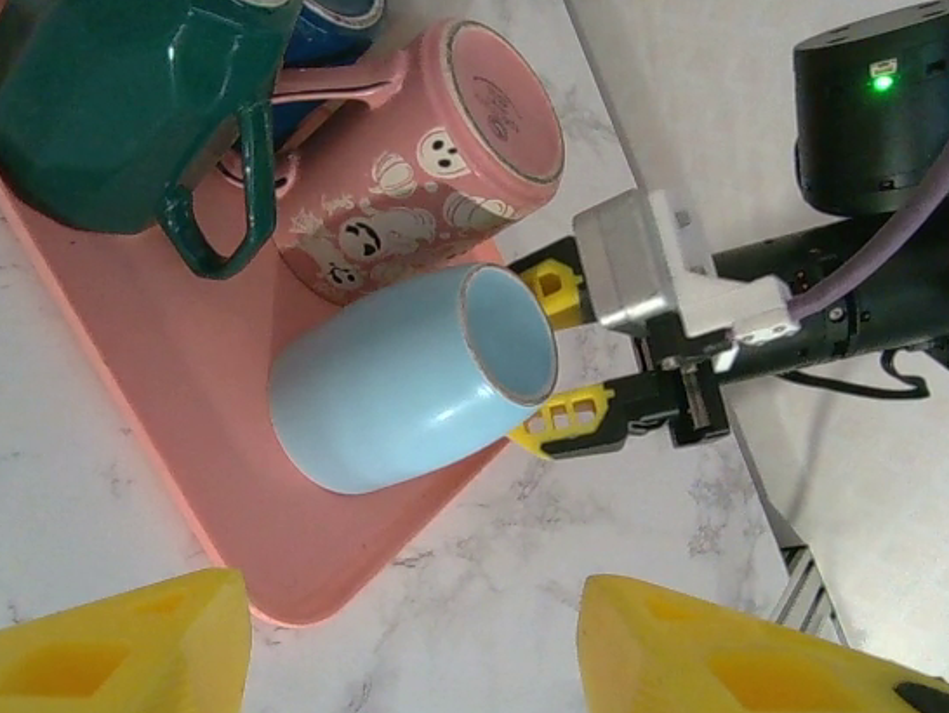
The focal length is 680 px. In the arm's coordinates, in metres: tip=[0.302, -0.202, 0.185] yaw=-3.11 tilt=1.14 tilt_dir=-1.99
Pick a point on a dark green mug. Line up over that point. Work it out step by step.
Dark green mug: at (119, 86)
Spot straight below the gripper: (38, 660)
Offset right in the picture ≈ -0.036 m (measured parallel to the ground, though from here the point appears right of the landing spot)
Offset up in the picture ≈ 0.155 m
Picture right, in the arm's axes = (cos(yaw), sin(yaw)) = (cos(-3.11), sin(-3.11)) = (-1.000, -0.032)
Picture up, in the arm's axes = (-sin(yaw), cos(yaw)) = (0.032, -1.000)
Move = offset right * picture right + offset up * picture up = -0.036 * (-1.000, -0.032) + 0.155 * (0.032, -1.000) = (0.041, -0.154) m
New position = tip + move = (0.302, -0.202) + (0.041, -0.154) = (0.343, -0.356) m
Length of the move = sqrt(0.041^2 + (-0.154)^2) = 0.159 m
Lined up already (within 0.02 m)? 0.159 >= 0.02, so no
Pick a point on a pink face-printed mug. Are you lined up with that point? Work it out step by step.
Pink face-printed mug: at (430, 173)
Spot straight below the gripper: (38, 660)
Offset right in the picture ≈ 0.074 m
Offset up in the picture ≈ 0.179 m
Picture right, in the arm's axes = (cos(yaw), sin(yaw)) = (cos(-3.11), sin(-3.11)) = (-1.000, -0.032)
Picture up, in the arm's axes = (-sin(yaw), cos(yaw)) = (0.032, -1.000)
Move = offset right * picture right + offset up * picture up = 0.074 * (-1.000, -0.032) + 0.179 * (0.032, -1.000) = (-0.068, -0.181) m
New position = tip + move = (0.302, -0.202) + (-0.068, -0.181) = (0.234, -0.383) m
Length of the move = sqrt((-0.068)^2 + (-0.181)^2) = 0.193 m
Lined up (within 0.02 m)? 0.193 >= 0.02, so no
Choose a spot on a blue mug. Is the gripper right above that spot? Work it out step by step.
Blue mug: at (397, 390)
Spot straight below the gripper: (38, 660)
Offset right in the picture ≈ 0.083 m
Offset up in the picture ≈ 0.097 m
Picture right, in the arm's axes = (cos(yaw), sin(yaw)) = (cos(-3.11), sin(-3.11)) = (-1.000, -0.032)
Picture up, in the arm's axes = (-sin(yaw), cos(yaw)) = (0.032, -1.000)
Move = offset right * picture right + offset up * picture up = 0.083 * (-1.000, -0.032) + 0.097 * (0.032, -1.000) = (-0.080, -0.100) m
New position = tip + move = (0.302, -0.202) + (-0.080, -0.100) = (0.222, -0.302) m
Length of the move = sqrt((-0.080)^2 + (-0.100)^2) = 0.128 m
Lined up (within 0.02 m)? 0.128 >= 0.02, so no
